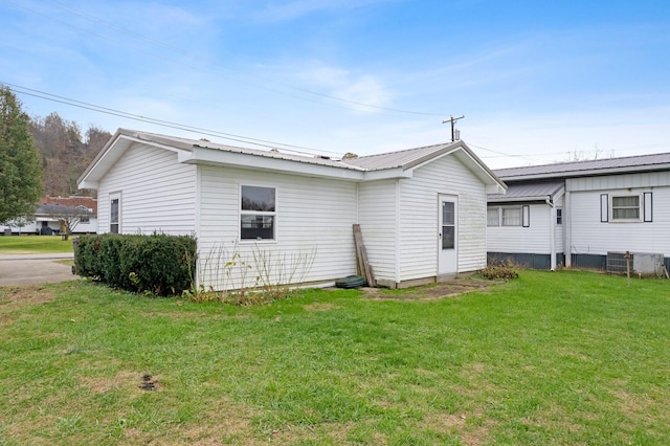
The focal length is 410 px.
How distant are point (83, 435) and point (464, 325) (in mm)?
4681

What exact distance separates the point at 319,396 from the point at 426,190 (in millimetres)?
7589

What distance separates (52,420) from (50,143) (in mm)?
50391

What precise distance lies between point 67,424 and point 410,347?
3.27 metres

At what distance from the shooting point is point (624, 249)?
13297mm

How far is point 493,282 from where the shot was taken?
10.6 m

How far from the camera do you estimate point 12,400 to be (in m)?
3.12

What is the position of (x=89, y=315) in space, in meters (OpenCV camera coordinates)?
(-3.59, 1.35, 5.97)

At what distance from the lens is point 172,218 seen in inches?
324

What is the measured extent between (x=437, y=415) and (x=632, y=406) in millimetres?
1633

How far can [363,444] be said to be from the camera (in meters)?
2.59

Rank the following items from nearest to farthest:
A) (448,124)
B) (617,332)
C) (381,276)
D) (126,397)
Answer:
(126,397)
(617,332)
(381,276)
(448,124)

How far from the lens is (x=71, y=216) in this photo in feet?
119

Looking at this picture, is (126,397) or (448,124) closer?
(126,397)

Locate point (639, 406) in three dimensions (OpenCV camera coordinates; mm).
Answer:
(2423, 1464, 3258)

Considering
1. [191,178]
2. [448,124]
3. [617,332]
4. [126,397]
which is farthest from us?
[448,124]

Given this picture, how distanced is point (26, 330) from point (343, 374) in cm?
418

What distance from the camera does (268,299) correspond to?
7.45m

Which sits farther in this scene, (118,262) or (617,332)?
(118,262)

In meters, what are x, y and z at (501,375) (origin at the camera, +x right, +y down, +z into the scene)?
(1.57, 1.44, 3.86)

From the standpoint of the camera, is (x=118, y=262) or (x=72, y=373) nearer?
(x=72, y=373)

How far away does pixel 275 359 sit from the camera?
4.12 metres

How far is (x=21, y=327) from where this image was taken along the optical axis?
5273 millimetres
